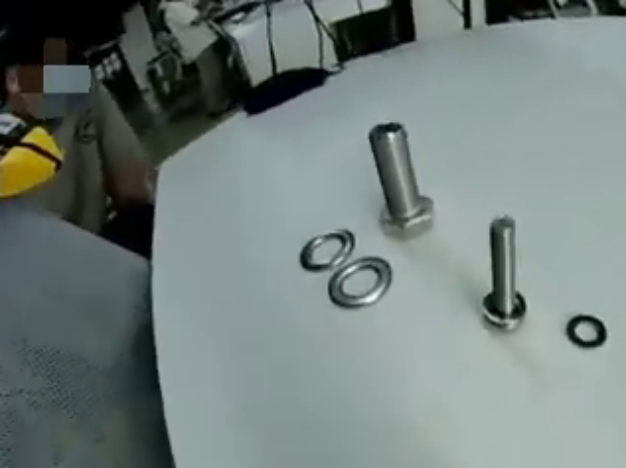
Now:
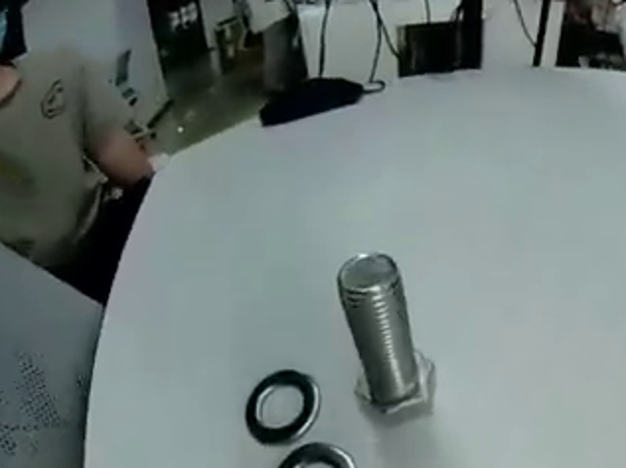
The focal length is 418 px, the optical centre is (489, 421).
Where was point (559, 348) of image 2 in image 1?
[514, 186]
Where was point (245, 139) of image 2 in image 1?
[236, 129]
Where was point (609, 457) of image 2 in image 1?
[561, 232]
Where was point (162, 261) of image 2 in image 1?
[197, 214]
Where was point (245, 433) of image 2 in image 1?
[301, 274]
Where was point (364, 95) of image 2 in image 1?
[328, 77]
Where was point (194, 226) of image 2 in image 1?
[217, 187]
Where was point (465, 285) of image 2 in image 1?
[442, 167]
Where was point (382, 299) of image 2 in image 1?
[396, 141]
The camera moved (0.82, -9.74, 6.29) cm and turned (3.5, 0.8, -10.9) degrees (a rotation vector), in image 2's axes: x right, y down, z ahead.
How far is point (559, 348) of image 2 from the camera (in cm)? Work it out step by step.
In image 1: (514, 186)
Lens distortion: too large to triangulate
Estimated depth ≈ 18.1 cm
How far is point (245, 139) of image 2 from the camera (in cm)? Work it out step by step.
In image 1: (236, 129)
Lens distortion: too large to triangulate
Estimated depth ≈ 29.8 cm
